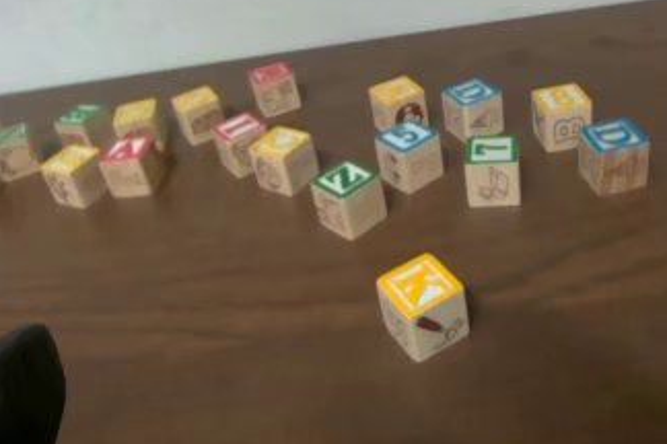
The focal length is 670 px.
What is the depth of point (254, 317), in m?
0.343
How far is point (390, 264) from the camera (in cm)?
36.0
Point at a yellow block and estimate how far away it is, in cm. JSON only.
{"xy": [420, 284], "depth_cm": 30.2}
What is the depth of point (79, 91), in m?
0.628
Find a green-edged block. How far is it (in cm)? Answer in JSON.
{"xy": [346, 175], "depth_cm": 38.2}
